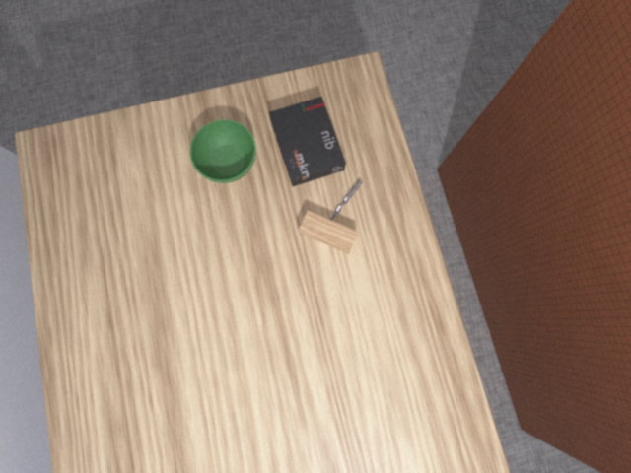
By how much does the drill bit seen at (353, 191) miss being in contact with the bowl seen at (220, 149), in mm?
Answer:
140
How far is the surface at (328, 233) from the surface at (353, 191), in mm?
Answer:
83
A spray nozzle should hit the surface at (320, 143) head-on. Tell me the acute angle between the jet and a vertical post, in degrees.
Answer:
0
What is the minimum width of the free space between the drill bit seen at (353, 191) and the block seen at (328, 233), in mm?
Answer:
5
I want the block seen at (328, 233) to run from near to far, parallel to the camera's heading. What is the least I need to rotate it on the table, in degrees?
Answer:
65
